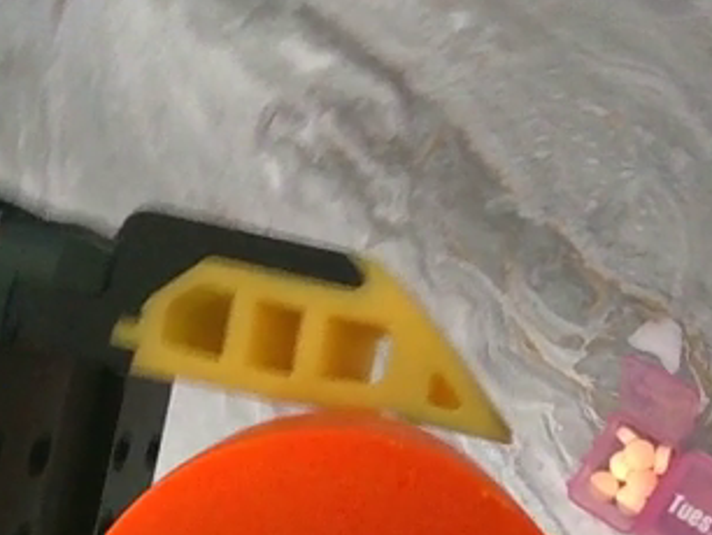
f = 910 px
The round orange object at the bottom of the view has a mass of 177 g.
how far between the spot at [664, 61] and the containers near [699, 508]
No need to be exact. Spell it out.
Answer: nineteen centimetres
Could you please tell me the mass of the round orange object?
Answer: 177 g
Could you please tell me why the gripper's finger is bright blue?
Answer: The gripper's finger is actually yellow, not blue.
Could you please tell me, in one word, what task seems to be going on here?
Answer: Sorting
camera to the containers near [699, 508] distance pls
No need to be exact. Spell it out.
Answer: thirty-two centimetres
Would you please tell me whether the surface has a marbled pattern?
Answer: Yes, the surface has a swirling, marbled pattern.
